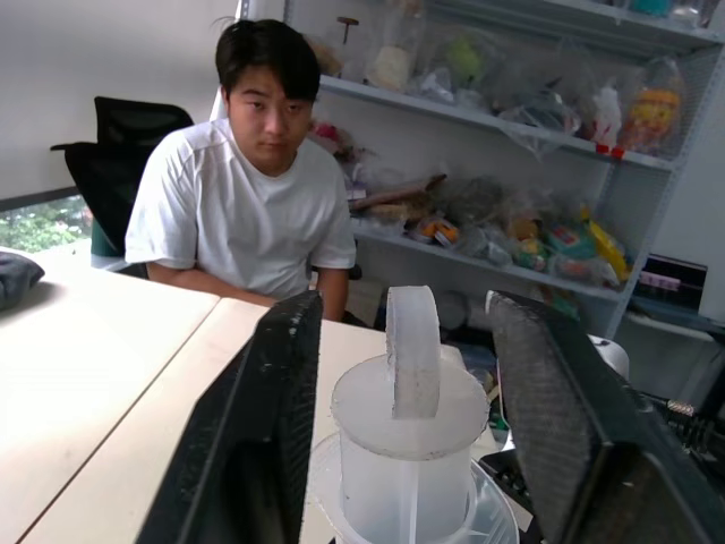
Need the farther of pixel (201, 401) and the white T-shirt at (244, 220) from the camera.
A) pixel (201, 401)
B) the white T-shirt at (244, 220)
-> B) the white T-shirt at (244, 220)
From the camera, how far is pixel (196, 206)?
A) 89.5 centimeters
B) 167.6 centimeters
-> A) 89.5 centimeters
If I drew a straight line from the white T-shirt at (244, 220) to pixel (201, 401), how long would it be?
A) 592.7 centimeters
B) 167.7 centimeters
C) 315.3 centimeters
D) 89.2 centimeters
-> D) 89.2 centimeters
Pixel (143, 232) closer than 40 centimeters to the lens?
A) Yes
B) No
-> B) No
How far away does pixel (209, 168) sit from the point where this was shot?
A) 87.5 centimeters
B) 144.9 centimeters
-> A) 87.5 centimeters
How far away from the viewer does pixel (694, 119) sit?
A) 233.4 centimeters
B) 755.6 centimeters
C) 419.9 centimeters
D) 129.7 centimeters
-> D) 129.7 centimeters
